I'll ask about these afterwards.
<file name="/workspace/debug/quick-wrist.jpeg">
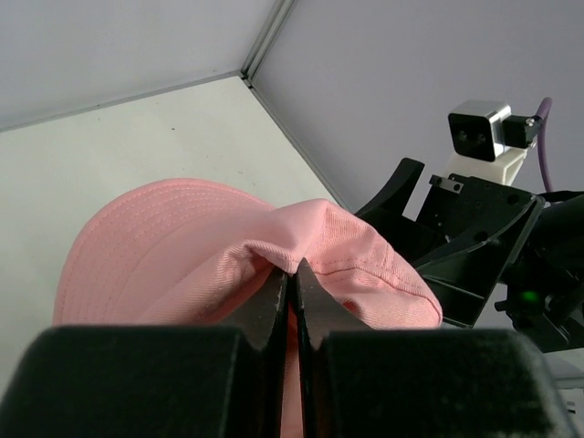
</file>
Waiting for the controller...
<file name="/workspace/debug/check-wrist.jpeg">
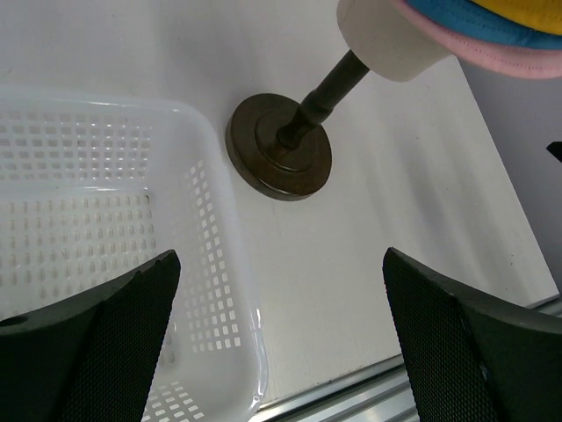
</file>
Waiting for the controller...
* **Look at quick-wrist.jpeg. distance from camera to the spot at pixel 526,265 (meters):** 0.323
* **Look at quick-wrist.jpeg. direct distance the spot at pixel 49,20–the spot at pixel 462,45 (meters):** 0.646
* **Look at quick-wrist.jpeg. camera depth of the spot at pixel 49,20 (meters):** 0.475
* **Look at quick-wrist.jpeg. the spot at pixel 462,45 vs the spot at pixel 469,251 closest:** spot at pixel 469,251
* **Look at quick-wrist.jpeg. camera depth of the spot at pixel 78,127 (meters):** 0.627
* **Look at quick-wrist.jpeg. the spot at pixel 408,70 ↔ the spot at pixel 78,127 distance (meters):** 0.625
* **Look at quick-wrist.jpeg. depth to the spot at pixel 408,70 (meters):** 0.700
